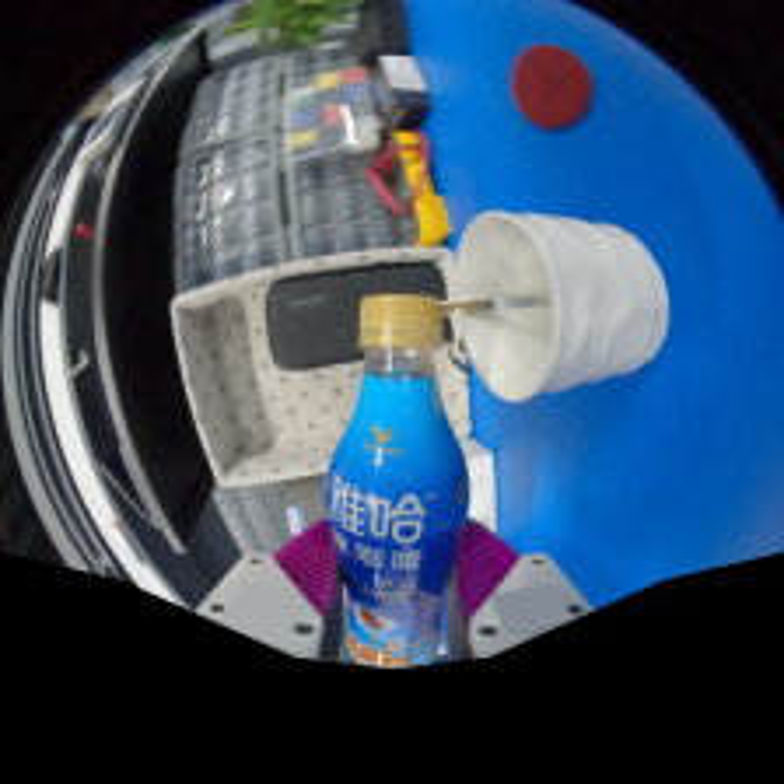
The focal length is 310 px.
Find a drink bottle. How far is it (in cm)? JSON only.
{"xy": [393, 491], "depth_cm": 8.4}
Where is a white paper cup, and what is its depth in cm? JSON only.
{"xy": [561, 302], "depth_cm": 8.5}
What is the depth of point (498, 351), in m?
0.148
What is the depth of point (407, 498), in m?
0.084
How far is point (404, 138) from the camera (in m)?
0.302
